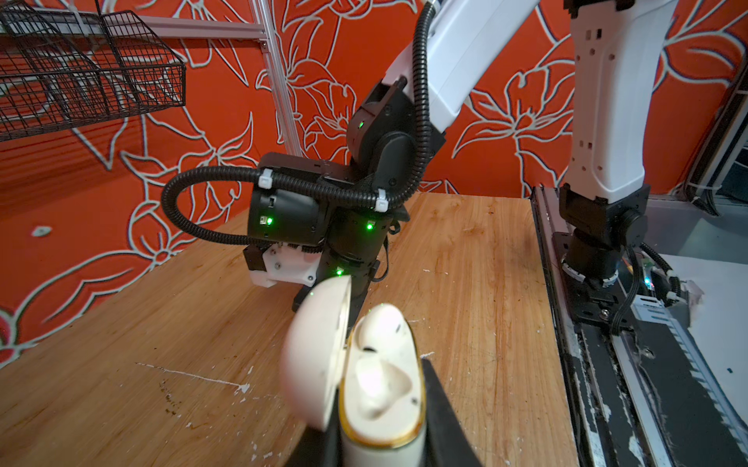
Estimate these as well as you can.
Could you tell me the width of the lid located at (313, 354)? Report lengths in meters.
0.017 m

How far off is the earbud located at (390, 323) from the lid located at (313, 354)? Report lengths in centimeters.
2.4 cm

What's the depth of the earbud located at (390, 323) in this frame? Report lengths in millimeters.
78 mm

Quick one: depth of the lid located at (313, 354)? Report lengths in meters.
0.067 m

